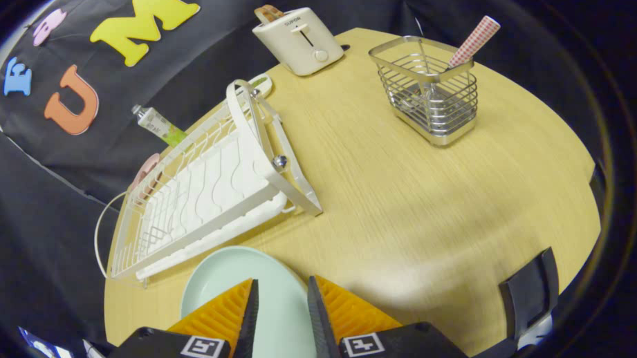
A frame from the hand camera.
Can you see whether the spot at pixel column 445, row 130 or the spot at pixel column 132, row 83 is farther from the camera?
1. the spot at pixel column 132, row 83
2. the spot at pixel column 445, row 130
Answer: 1
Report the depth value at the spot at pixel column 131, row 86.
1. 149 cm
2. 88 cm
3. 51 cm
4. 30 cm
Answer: 3
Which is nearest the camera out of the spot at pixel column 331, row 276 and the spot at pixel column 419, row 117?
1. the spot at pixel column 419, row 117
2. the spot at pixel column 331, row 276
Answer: 2
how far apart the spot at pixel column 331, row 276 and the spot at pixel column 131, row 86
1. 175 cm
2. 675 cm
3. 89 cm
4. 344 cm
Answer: 3
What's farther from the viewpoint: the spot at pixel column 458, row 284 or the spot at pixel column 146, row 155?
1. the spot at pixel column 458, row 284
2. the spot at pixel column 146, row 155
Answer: 2
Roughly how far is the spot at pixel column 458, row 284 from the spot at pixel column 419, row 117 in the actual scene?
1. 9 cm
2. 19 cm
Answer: 2
